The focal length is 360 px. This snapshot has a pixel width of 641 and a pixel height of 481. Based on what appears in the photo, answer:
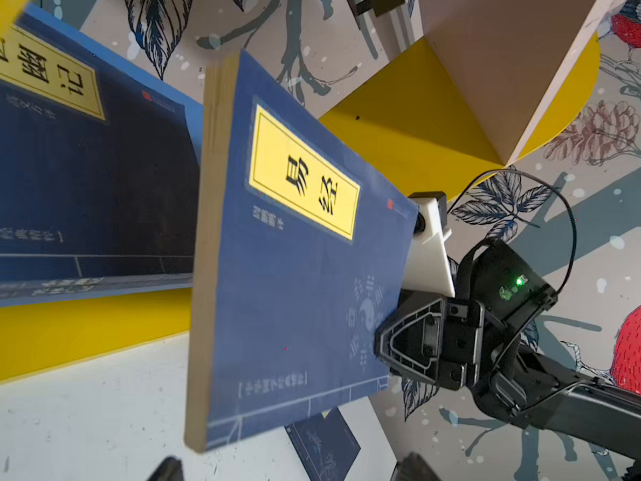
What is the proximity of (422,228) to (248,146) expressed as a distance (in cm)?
20.4

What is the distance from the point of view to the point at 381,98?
0.539 metres

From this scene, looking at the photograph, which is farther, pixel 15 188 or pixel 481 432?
pixel 481 432

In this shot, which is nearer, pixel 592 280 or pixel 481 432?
pixel 592 280

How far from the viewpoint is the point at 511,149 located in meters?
0.422

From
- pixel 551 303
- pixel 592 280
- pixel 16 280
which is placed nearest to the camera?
pixel 16 280

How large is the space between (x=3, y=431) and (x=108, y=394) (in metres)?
0.080

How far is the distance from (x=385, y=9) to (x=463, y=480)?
0.832 metres

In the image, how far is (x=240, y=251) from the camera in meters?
0.127

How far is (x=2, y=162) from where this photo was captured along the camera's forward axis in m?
0.127

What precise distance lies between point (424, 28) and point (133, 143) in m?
0.440

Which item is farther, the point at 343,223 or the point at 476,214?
the point at 476,214

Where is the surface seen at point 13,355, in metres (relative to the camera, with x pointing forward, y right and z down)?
(0.237, -0.219, 0.077)

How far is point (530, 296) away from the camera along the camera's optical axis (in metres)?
0.341

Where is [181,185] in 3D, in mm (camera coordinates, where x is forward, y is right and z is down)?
(221, -86, -32)

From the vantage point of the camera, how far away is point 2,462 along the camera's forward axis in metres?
0.212

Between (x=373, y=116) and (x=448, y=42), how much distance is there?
0.131 meters

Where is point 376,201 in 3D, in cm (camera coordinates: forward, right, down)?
(22.8, 3.3, -2.2)

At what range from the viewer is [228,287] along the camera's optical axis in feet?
0.402

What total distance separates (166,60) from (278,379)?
1.847 feet

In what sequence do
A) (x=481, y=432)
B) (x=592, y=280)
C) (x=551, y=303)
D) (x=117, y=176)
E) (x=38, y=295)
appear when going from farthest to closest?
(x=481, y=432) → (x=592, y=280) → (x=551, y=303) → (x=117, y=176) → (x=38, y=295)

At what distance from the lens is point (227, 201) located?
12.1 cm

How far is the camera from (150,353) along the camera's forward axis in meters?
0.354
